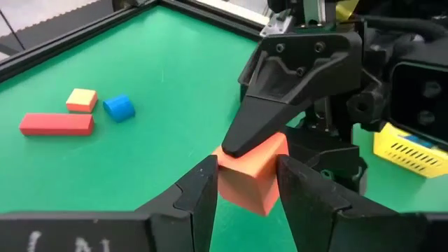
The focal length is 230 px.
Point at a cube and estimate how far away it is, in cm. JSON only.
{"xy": [248, 186], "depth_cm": 10.3}
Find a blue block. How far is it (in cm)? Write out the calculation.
Location: (119, 107)
Edges: (114, 97), (124, 119)
Span in pixels = √((124 - 114)² + (119 - 97)²) = 24 px
Real span ≈ 3.3 cm
Depth = focal length · real span / span in pixels = 230 · 3.3 / 24 = 31.6 cm
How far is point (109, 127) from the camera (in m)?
0.310
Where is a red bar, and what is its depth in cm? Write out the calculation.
Location: (47, 124)
Edges: (56, 113), (56, 134)
Span in pixels = 134 - 113 = 21 px
Real span ≈ 2.7 cm
Depth = focal length · real span / span in pixels = 230 · 2.7 / 21 = 29.6 cm
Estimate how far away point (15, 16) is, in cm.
198.2
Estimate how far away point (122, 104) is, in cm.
31.5
